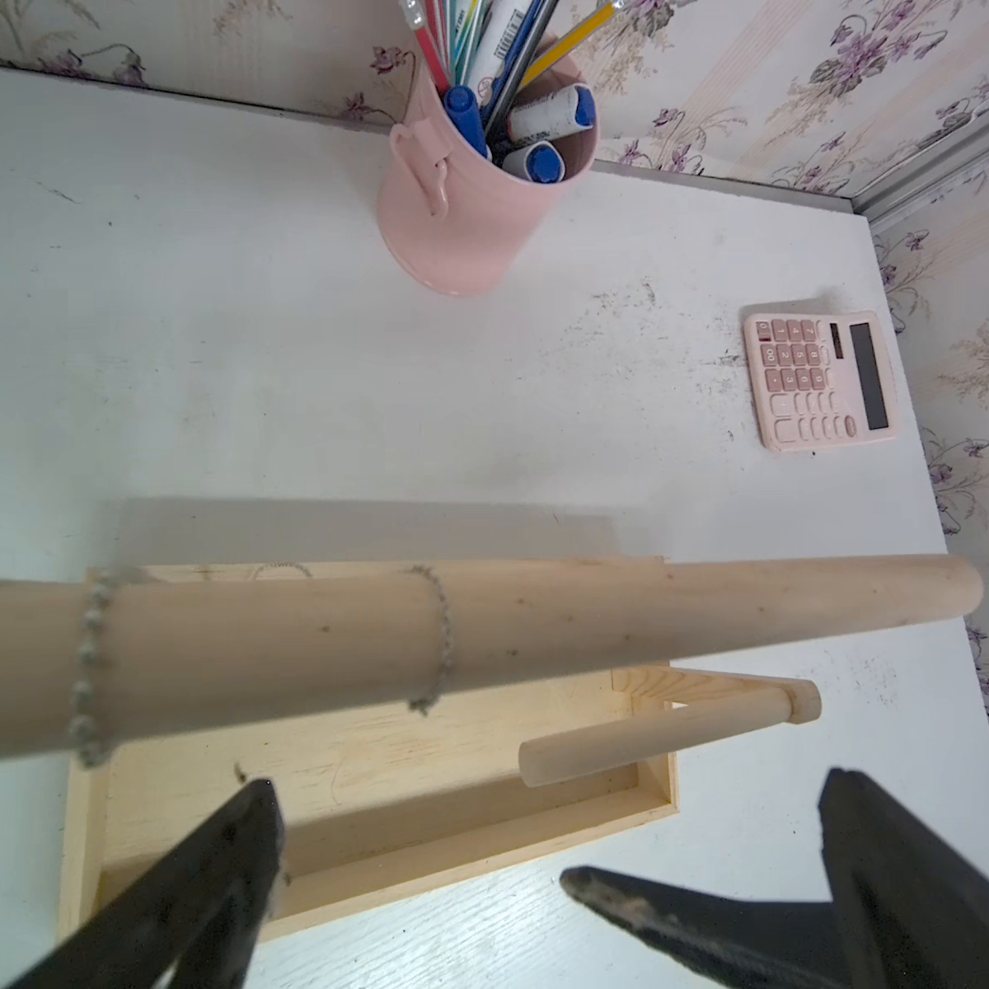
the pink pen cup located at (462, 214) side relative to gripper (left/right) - Left
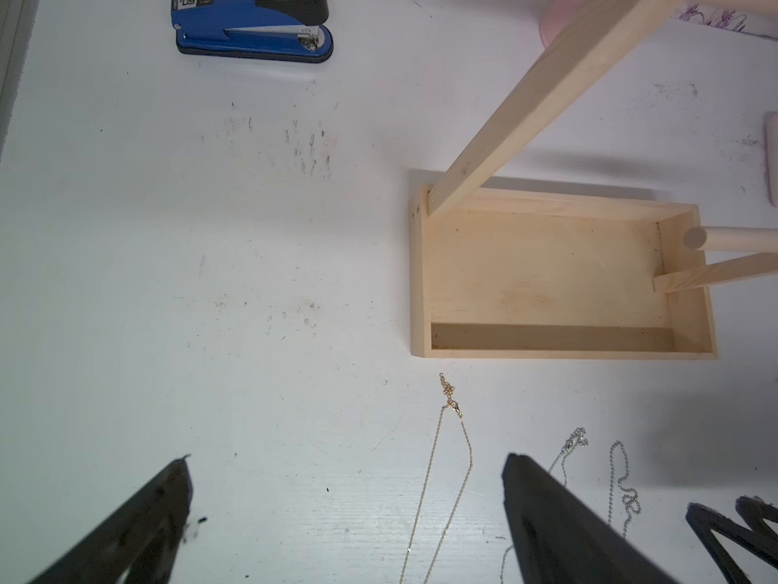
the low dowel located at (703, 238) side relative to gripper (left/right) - Right
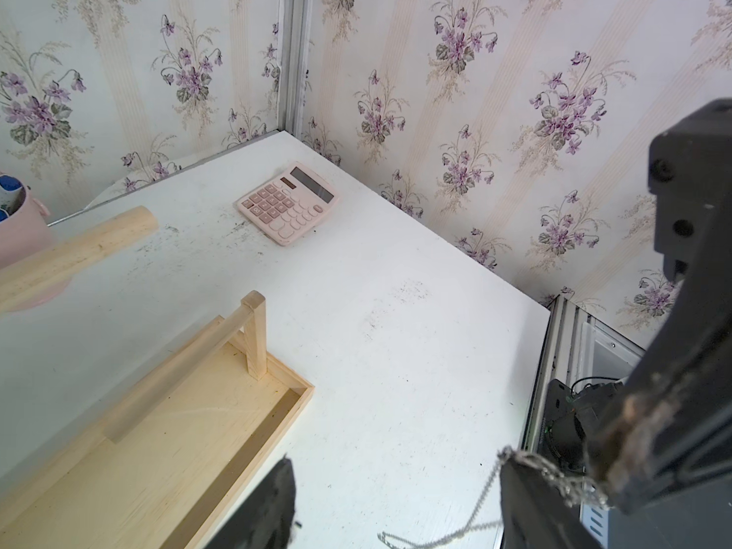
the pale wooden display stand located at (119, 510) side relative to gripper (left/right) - Left
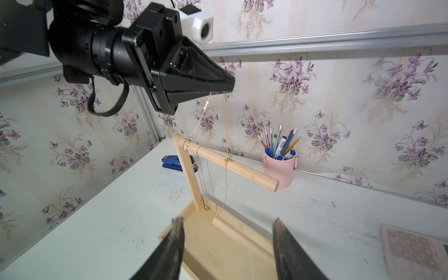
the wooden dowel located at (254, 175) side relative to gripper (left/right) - Right
